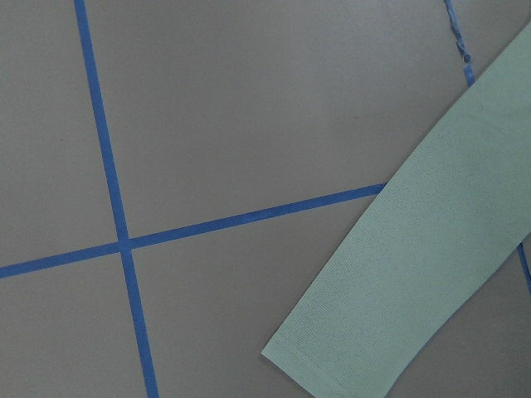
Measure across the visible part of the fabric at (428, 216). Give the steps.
True span ≈ 14.6 cm
Opposite edges: (388, 183), (494, 270)
Span in pixels = √((494 - 388)² + (270 - 183)²) = 137 px
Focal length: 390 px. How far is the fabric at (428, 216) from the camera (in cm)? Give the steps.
Depth = focal length · true span / span in pixels = 390 · 14.6 / 137 = 41.6 cm
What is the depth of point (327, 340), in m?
0.38
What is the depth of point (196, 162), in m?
0.39
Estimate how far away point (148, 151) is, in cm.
38.5
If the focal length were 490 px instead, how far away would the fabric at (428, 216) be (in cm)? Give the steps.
Depth = focal length · true span / span in pixels = 490 · 14.6 / 137 = 52.2 cm
